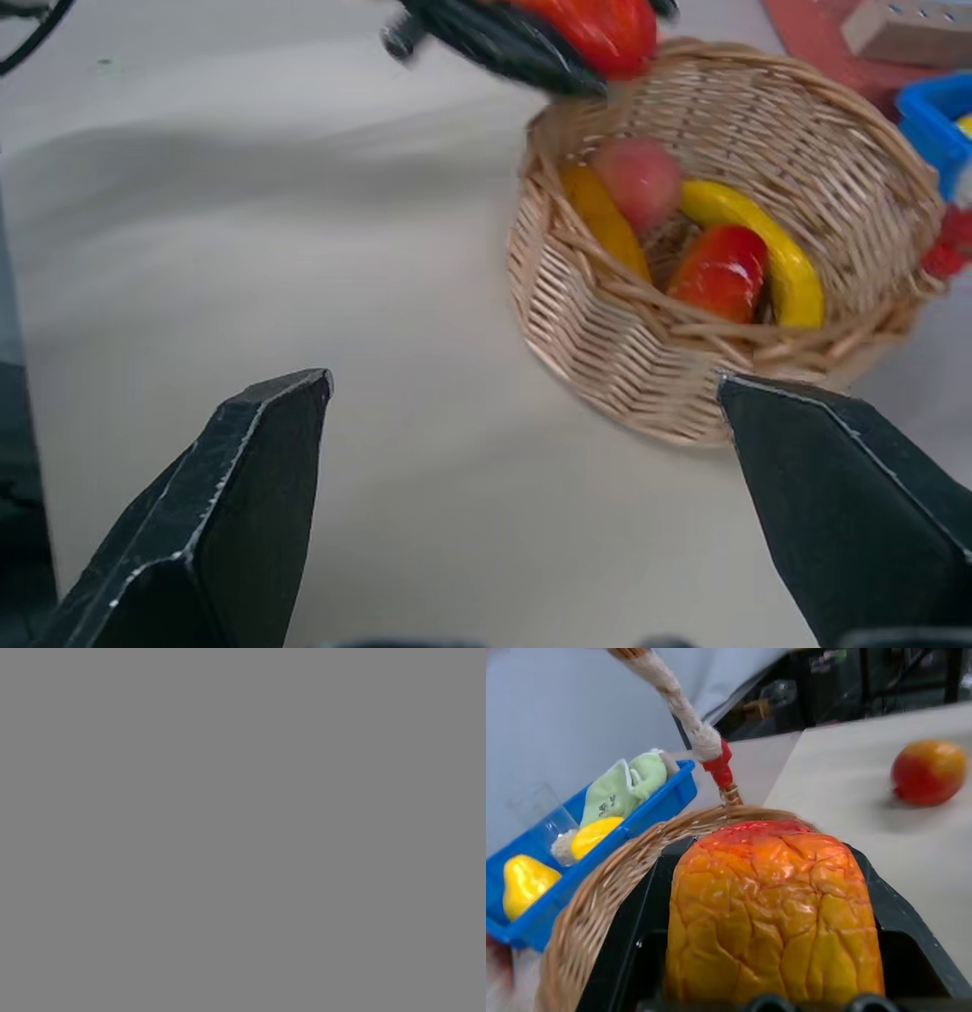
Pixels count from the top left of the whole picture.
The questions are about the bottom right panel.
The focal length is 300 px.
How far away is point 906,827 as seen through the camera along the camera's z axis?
12.57 inches

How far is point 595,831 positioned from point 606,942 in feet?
1.30

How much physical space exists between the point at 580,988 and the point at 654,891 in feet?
0.60

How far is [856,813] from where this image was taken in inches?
14.27

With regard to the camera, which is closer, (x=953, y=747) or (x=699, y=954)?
(x=699, y=954)

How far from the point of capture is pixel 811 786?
0.44 metres

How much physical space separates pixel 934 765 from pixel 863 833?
9.5 centimetres

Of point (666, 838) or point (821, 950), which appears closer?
point (821, 950)

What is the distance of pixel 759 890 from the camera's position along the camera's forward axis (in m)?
0.06

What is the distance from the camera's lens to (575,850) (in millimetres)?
413

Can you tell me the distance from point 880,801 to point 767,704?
39.62 inches

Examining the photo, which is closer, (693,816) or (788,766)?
(693,816)

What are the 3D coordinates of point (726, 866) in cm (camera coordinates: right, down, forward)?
(0.0, 0.7, 6.1)

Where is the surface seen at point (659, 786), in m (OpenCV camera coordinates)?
(-0.108, -0.071, 0.471)

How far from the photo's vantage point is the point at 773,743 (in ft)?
2.02

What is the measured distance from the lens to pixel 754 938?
5.7cm

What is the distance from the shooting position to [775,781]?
49.5cm
